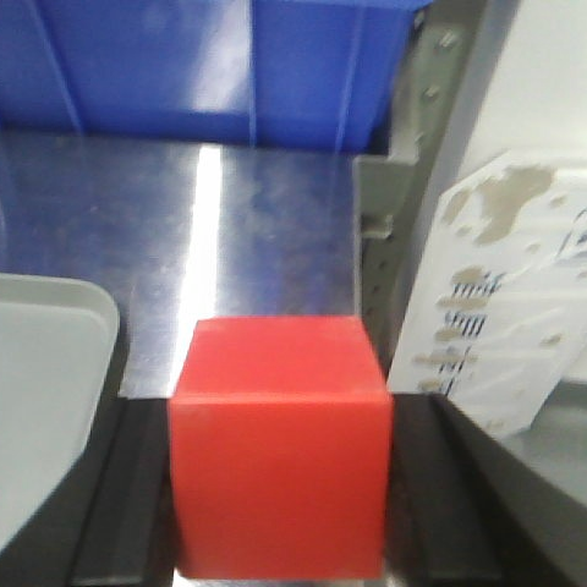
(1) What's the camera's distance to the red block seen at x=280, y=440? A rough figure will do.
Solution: Roughly 0.09 m from the viewpoint.
